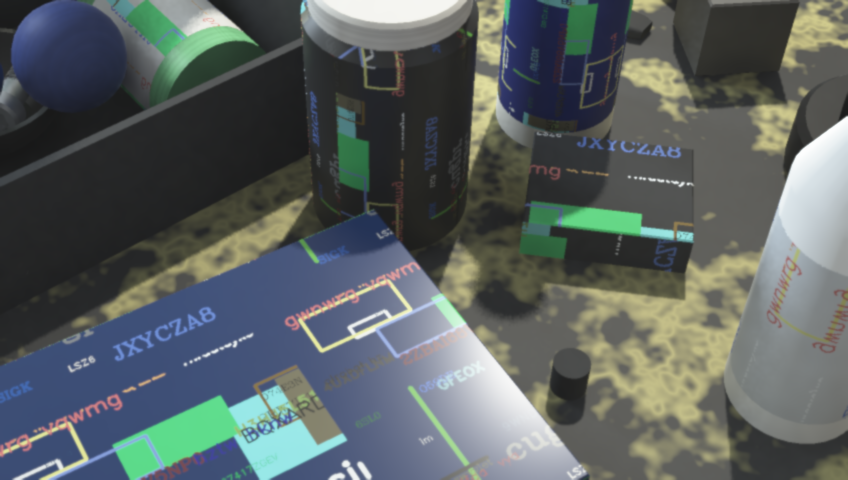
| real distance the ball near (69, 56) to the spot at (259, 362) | 20.5 cm |
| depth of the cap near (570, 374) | 55.0 cm |
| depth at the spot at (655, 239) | 60.0 cm |
